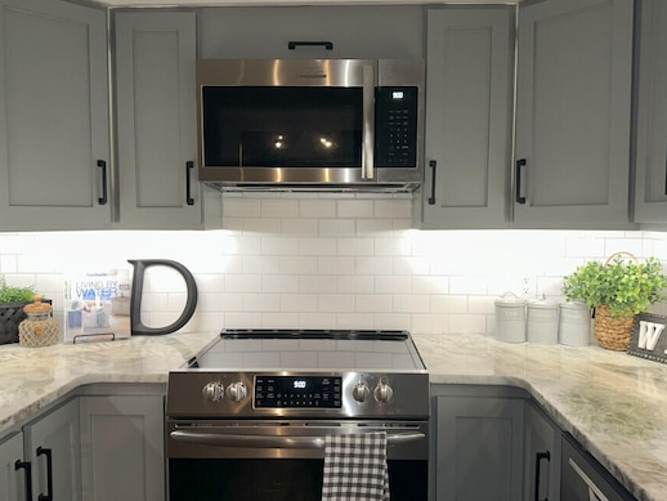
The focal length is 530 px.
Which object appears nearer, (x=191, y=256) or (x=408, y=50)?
(x=408, y=50)

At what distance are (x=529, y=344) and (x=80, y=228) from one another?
182 cm

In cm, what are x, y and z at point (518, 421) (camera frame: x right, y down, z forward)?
(61, 56, 173)

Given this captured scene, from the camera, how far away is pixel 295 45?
1989 millimetres

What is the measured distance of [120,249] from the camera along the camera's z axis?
238 cm

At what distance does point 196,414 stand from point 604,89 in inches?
68.6

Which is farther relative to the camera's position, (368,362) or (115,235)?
(115,235)

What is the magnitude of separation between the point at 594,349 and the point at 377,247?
960mm

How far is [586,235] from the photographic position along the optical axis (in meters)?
2.27

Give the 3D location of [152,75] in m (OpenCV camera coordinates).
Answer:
(-0.69, -0.67, 2.04)

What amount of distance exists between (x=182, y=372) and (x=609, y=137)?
1.64 meters

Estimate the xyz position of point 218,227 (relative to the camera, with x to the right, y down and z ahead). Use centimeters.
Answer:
(-50, -10, 231)

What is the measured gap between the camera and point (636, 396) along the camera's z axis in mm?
1508

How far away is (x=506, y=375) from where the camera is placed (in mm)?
1711

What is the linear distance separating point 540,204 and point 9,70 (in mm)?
1934

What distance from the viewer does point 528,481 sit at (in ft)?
5.57

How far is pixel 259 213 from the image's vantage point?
237 cm

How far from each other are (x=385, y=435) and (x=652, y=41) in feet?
4.95

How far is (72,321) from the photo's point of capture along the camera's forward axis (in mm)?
2153

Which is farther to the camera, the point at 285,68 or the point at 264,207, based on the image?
the point at 264,207

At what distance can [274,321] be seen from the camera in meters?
2.39
